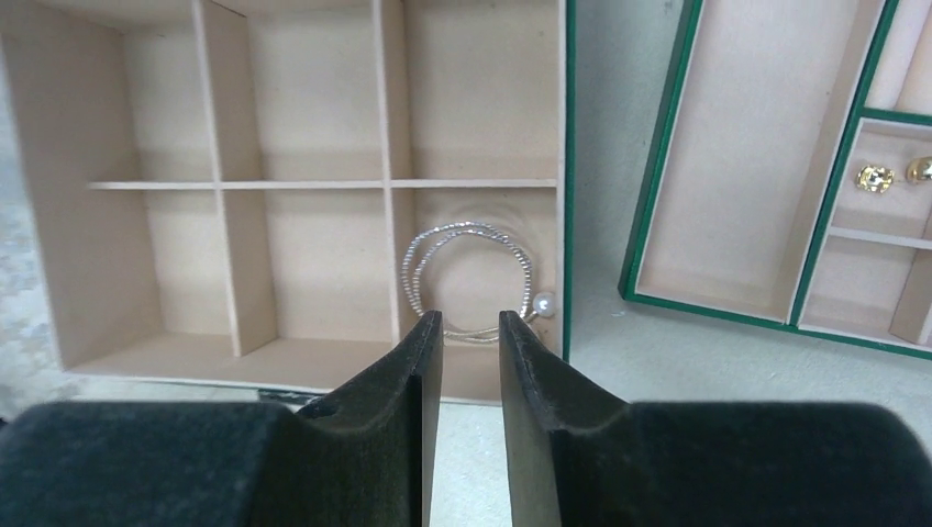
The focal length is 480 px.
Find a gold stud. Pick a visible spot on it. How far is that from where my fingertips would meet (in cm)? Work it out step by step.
Where the fingertips would meet: pixel (469, 320), depth ≈ 15.0 cm
Gold stud: pixel (875, 176), depth ≈ 19.1 cm
Forward = object depth - fingertip depth = 19.1 - 15.0 = 4.1 cm
Right of the fingertips ≈ 16.4 cm
Down from the fingertips ≈ -5.4 cm
Distance = √(forward² + right² + down²) = √(4.1² + 16.4² + (-5.4)²) = 17.7 cm
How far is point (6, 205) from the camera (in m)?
0.28
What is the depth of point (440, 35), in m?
0.21
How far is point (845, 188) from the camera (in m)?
0.20
